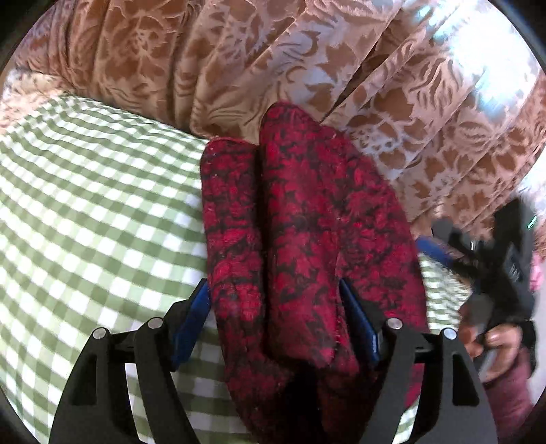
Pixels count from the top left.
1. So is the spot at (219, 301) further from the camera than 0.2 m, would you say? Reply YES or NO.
NO
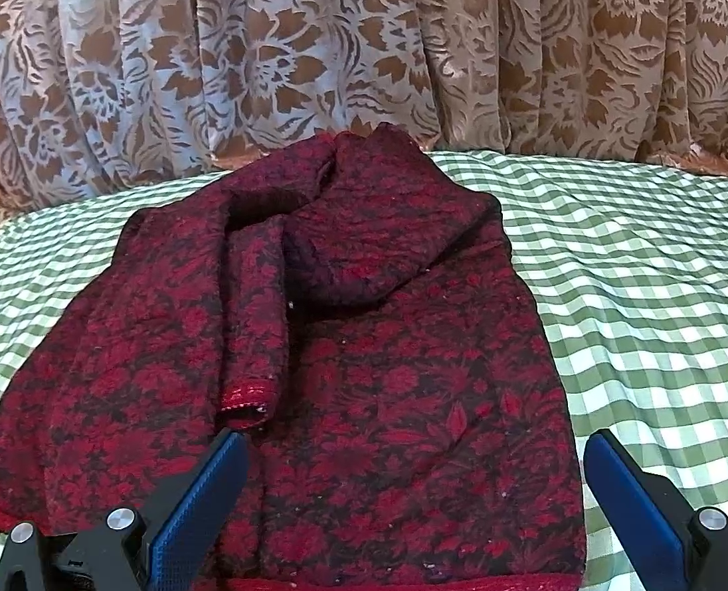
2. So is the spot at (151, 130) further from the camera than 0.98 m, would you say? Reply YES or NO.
NO
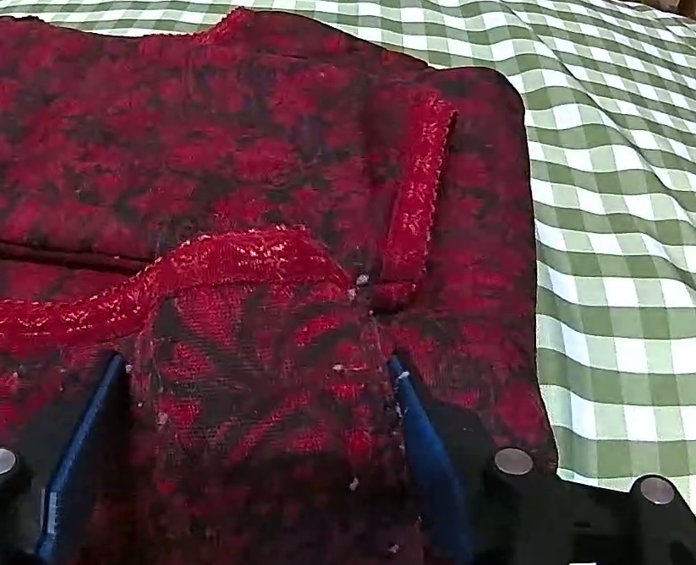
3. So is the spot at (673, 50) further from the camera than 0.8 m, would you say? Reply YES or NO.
NO
